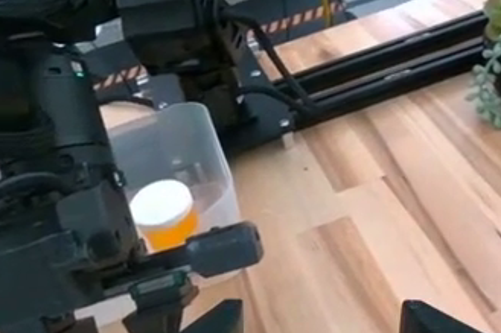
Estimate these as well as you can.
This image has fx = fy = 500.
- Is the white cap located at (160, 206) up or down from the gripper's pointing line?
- down
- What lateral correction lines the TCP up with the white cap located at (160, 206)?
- 9.6 centimeters to the left
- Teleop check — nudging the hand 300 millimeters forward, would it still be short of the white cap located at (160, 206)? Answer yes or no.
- no
